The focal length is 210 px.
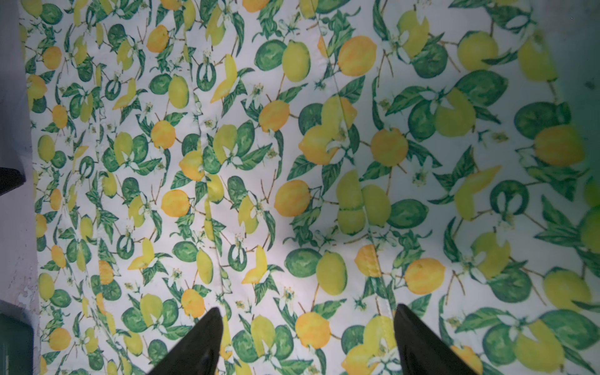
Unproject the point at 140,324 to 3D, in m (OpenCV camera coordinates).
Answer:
(-0.157, 0.116, 0.201)

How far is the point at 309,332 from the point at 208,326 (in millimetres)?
98

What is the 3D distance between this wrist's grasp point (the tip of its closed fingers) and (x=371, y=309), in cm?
7.4

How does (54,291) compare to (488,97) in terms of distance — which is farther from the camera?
(54,291)

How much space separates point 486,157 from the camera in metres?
0.127

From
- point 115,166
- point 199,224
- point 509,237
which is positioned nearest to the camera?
point 509,237

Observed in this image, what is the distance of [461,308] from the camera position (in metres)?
0.132

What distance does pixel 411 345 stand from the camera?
0.076 m

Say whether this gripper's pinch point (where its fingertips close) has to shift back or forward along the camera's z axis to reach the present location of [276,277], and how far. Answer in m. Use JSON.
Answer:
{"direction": "forward", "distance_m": 0.070}

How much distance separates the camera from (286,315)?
0.535 ft

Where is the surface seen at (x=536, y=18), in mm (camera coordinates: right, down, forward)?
(131, -94, 120)

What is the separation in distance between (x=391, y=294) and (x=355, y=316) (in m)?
0.029

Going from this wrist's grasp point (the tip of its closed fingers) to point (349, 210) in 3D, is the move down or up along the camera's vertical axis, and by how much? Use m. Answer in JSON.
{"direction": "up", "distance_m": 0.040}

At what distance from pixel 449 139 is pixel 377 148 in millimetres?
43

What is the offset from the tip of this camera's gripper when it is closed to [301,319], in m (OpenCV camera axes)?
(-0.001, 0.038, 0.066)

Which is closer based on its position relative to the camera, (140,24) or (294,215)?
(294,215)

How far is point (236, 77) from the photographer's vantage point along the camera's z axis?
170 mm

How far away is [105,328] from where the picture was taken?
21.3 cm

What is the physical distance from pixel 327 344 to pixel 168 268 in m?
0.151

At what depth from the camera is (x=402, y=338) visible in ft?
0.272

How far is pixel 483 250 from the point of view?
0.423ft

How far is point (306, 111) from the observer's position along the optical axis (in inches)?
6.12

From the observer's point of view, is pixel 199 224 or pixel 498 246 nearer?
pixel 498 246

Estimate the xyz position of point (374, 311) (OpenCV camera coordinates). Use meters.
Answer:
(0.048, 0.075, 0.145)

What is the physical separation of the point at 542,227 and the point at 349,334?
13.3cm

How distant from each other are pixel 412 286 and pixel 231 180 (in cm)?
15.1

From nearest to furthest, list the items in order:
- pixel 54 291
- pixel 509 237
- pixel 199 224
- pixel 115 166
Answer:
1. pixel 509 237
2. pixel 199 224
3. pixel 115 166
4. pixel 54 291
